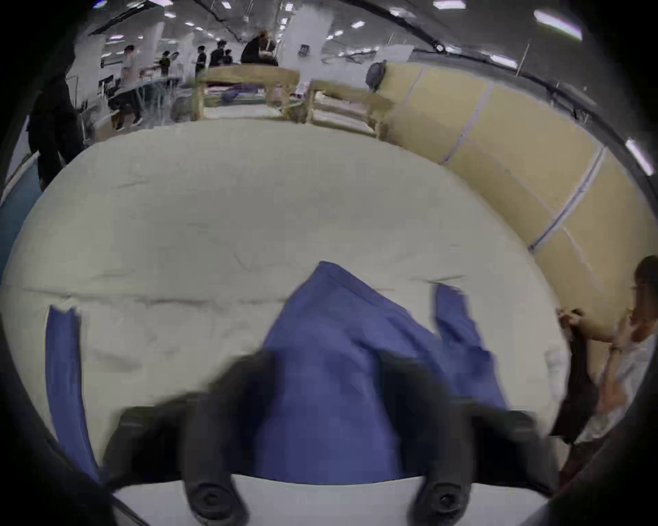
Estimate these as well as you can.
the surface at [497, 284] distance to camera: 338 mm
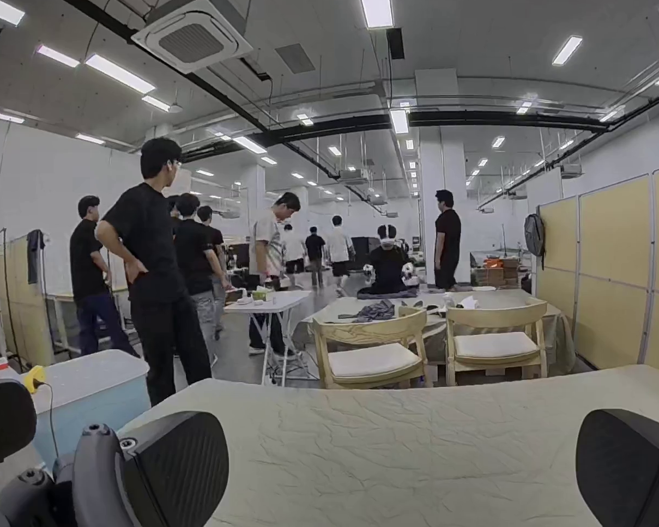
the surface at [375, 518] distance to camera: 498 mm
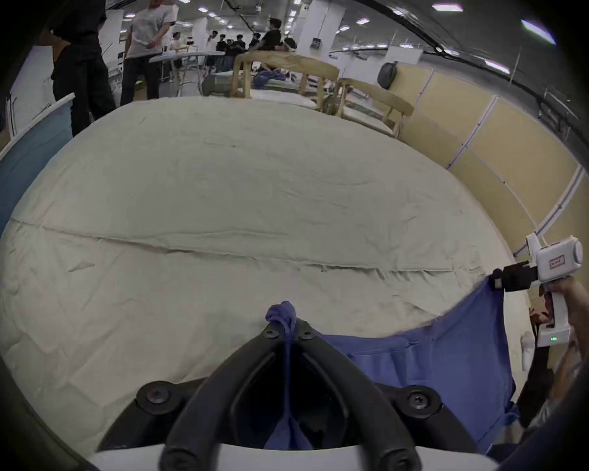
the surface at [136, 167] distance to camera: 219 mm
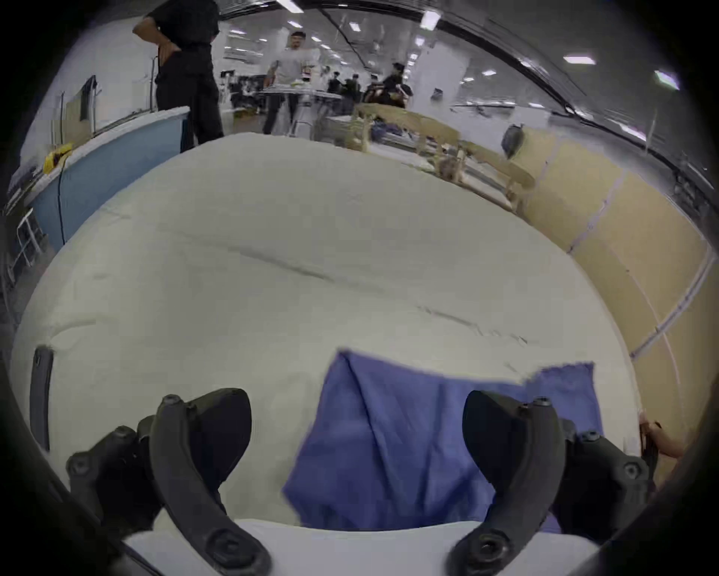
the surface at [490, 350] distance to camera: 232 mm
